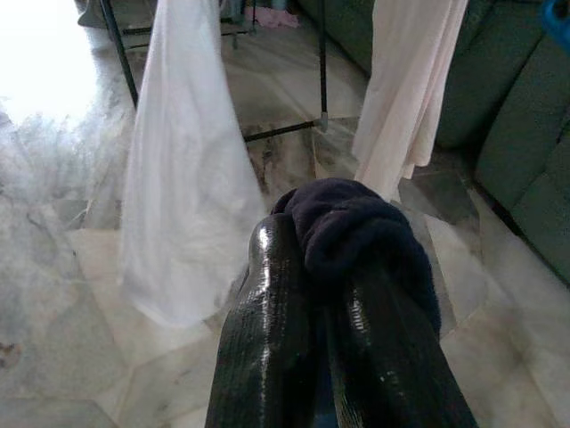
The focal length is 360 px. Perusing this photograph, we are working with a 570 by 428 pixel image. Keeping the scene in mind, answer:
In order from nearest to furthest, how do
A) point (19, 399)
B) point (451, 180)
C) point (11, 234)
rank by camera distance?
point (19, 399) → point (11, 234) → point (451, 180)

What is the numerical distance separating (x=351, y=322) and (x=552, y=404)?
987 mm

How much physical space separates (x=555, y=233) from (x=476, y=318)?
28.4 centimetres

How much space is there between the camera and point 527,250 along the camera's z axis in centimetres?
96.8

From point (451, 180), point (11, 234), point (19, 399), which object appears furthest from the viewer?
point (451, 180)

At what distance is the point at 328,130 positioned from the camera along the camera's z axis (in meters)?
1.166

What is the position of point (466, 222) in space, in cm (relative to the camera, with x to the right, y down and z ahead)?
(49.5, 2.1, 100.1)

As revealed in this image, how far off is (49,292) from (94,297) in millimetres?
96

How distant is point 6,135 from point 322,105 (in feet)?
3.010

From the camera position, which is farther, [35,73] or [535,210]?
[35,73]

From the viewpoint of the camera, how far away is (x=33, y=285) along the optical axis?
2.528 ft

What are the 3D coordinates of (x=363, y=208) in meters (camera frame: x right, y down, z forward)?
(0.015, -0.001, 0.071)

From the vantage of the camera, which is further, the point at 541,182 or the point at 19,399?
the point at 541,182

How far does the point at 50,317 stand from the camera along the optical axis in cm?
73.5

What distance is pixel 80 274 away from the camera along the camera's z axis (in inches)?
31.37

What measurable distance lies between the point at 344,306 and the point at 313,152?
1.057m

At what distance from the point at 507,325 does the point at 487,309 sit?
5.3cm

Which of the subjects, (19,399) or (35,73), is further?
(35,73)

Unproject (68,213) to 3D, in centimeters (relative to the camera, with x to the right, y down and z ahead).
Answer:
(-54.5, -0.4, 88.4)

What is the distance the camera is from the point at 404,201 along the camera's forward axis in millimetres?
1016

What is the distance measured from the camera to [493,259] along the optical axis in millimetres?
942

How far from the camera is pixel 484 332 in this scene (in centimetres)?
83.6

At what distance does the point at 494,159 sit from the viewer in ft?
3.171
